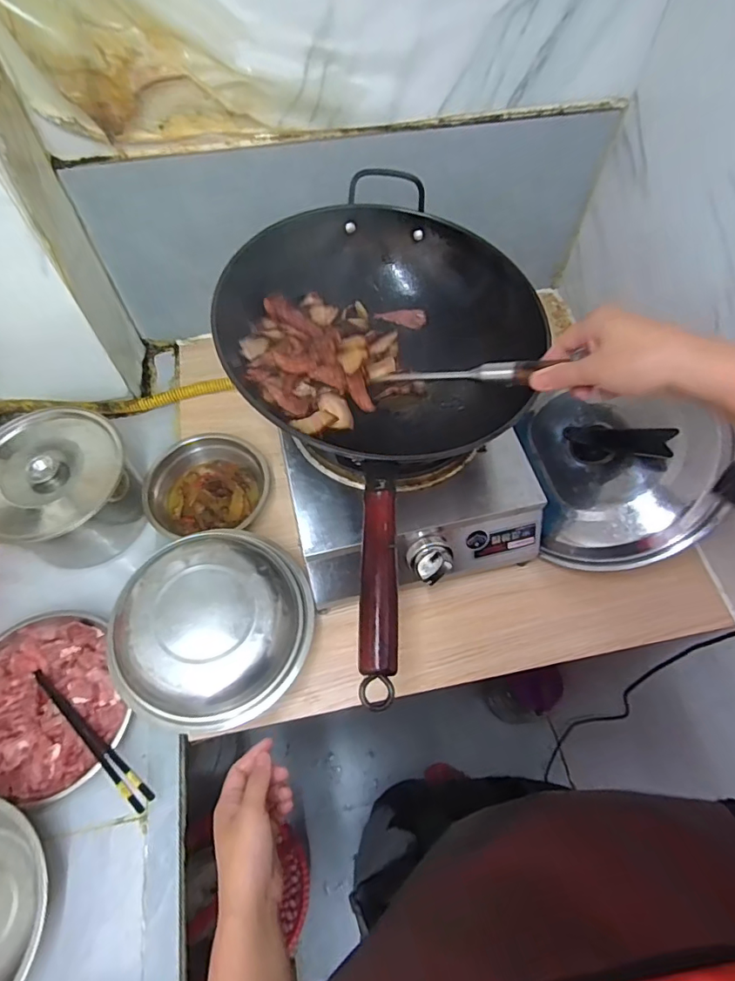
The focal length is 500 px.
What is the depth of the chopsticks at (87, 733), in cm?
55.6
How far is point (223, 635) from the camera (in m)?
0.53
